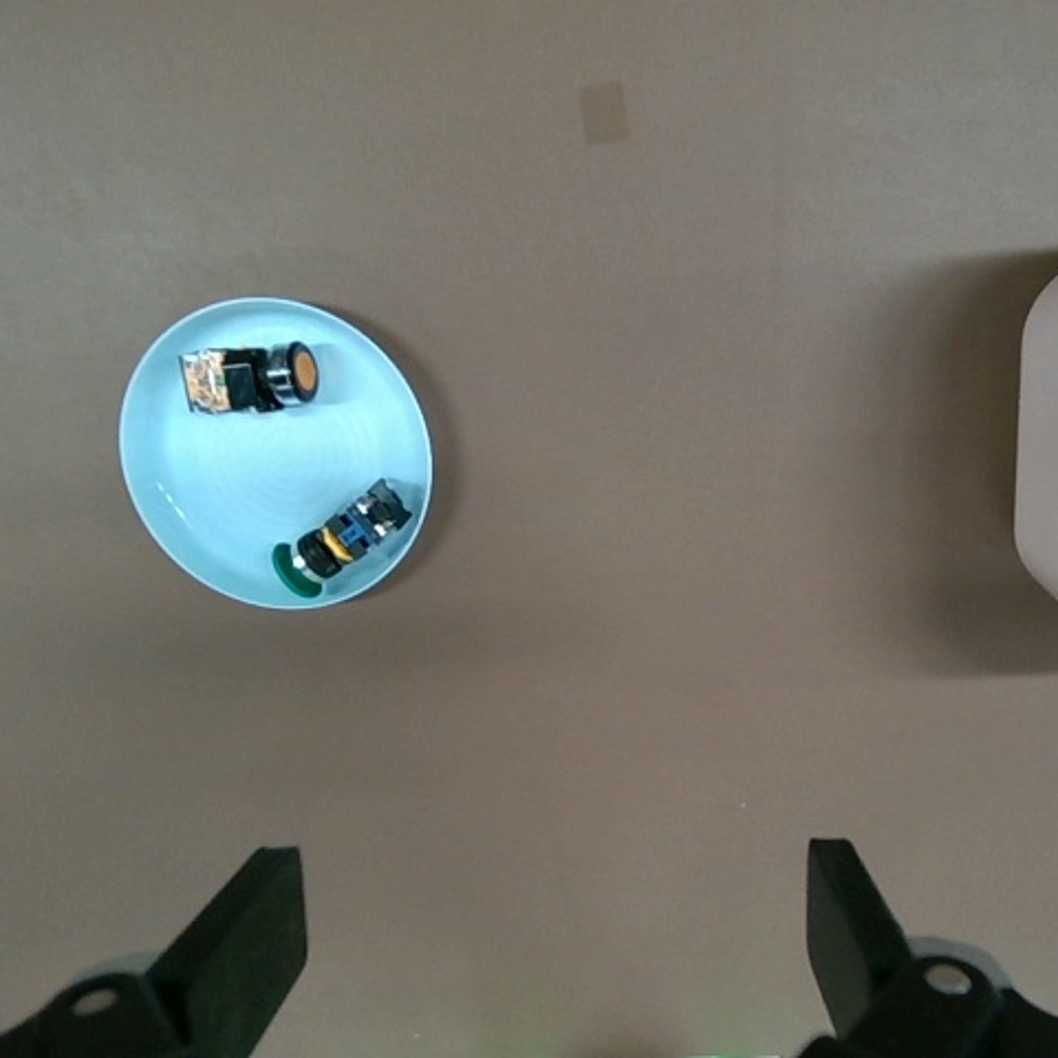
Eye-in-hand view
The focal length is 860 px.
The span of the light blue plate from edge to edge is 18.2 centimetres.
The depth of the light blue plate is 51.8 centimetres.
